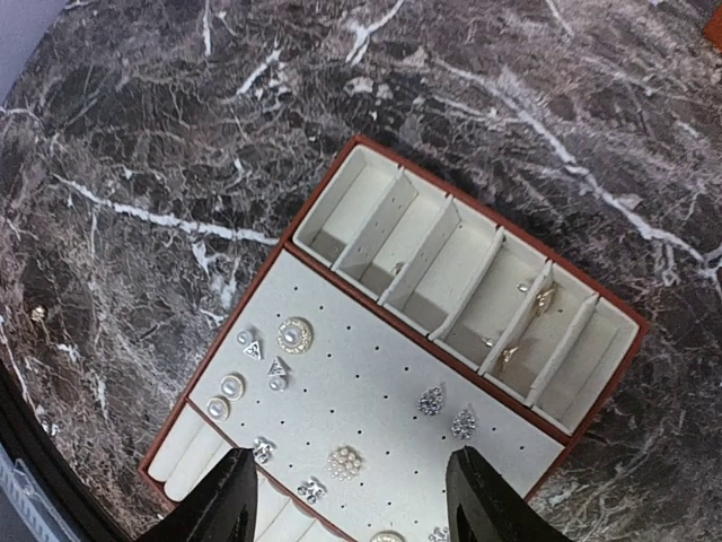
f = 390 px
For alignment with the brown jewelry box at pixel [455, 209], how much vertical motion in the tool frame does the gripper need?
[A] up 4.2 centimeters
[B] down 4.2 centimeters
A
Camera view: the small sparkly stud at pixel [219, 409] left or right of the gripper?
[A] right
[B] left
B
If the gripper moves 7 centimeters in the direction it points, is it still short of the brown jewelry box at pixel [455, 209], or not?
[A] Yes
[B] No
A
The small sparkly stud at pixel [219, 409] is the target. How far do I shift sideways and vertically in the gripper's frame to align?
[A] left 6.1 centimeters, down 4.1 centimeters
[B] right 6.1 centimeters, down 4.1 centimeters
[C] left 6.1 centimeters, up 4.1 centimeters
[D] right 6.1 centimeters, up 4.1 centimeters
A
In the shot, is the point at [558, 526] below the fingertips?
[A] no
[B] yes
B
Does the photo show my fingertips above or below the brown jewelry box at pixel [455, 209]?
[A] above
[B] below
B
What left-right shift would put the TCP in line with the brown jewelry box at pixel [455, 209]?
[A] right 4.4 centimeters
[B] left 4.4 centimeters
A
